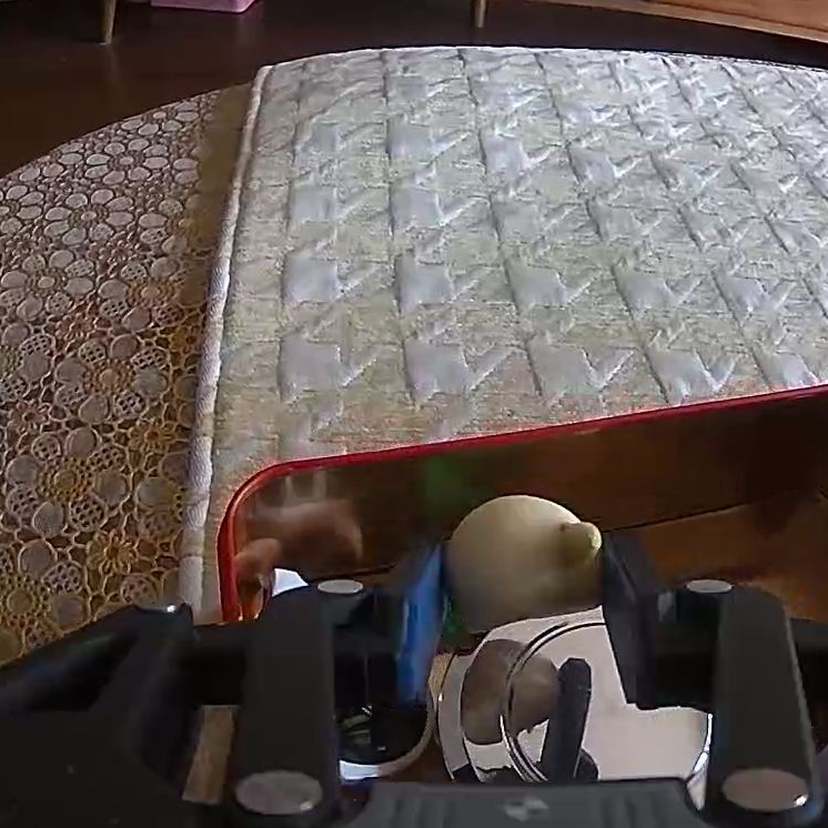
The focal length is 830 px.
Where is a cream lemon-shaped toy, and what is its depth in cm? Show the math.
Pixel: (522, 565)
Edges: (510, 497), (536, 616)
Size in pixels = √((536 - 510)² + (616 - 497)²) = 122 px
True size ≈ 2.2 cm
Distance = focal length · true size / size in pixels = 830 · 2.2 / 122 = 15.0 cm
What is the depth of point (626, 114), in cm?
42.7
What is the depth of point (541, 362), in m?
0.29
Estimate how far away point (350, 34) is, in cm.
156.2
